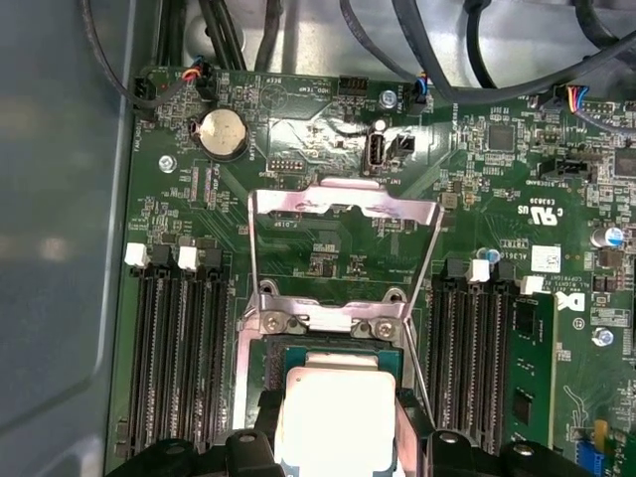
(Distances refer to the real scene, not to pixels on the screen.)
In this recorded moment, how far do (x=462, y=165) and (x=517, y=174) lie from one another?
25 mm

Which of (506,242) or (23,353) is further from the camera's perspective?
(506,242)

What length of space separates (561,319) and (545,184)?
0.060m

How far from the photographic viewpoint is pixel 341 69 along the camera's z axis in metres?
0.188

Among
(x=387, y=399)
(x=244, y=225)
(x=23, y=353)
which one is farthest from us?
(x=244, y=225)

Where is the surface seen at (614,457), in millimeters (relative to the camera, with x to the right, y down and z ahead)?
(118, 85, 154)

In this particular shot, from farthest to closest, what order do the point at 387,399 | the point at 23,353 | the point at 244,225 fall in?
the point at 244,225
the point at 387,399
the point at 23,353

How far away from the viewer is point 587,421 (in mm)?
170

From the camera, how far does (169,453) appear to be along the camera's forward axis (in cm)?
9.7

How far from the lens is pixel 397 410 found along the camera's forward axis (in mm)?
143

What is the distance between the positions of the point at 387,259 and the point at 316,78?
0.283 ft

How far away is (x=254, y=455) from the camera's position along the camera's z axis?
0.310ft

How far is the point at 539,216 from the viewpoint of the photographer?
0.174 m

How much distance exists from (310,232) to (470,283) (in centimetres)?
6.9

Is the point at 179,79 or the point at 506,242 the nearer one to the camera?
the point at 179,79

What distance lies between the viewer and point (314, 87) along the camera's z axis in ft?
0.571

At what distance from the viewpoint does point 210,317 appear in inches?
6.52

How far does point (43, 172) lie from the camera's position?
120 mm

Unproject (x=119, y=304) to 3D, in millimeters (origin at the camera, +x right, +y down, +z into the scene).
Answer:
(-83, 26, 165)

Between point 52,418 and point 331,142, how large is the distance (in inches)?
5.79

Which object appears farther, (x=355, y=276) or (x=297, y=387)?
(x=355, y=276)

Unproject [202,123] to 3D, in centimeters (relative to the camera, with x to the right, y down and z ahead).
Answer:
(-4.8, -5.1, 16.7)

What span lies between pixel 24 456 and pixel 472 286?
0.166 metres
